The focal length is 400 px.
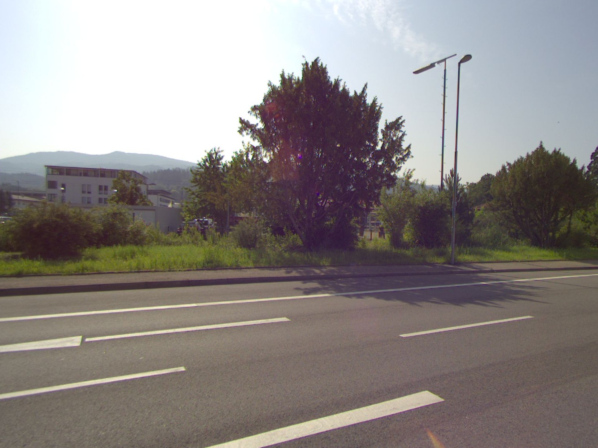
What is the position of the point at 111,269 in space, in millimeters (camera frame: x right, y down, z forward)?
(-5094, 1216, 11412)

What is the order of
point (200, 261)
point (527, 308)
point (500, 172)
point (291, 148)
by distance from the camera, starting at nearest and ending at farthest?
point (527, 308) → point (200, 261) → point (291, 148) → point (500, 172)

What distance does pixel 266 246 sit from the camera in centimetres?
1689

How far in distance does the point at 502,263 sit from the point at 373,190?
6311mm

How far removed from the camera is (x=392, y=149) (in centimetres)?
1703

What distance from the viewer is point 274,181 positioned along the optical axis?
16.4m

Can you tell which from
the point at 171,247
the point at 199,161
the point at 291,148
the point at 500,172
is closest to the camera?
the point at 171,247

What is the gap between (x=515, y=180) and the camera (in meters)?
21.0

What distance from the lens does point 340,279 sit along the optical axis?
11.8 metres

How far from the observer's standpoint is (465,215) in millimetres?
22582

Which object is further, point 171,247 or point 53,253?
point 171,247

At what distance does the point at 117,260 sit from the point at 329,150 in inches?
319

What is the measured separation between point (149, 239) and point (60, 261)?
458cm

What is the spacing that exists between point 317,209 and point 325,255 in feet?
9.66

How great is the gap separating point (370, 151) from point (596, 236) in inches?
784

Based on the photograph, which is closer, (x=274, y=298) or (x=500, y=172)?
(x=274, y=298)

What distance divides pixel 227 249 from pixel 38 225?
227 inches

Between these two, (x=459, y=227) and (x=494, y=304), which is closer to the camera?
(x=494, y=304)

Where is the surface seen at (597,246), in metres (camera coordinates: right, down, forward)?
(17.75, 1.26, 21.97)

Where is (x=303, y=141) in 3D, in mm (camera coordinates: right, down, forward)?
(173, -2846, 14276)

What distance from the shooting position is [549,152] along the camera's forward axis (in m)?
20.3

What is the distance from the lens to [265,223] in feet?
71.6

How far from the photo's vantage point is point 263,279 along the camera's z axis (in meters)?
11.5
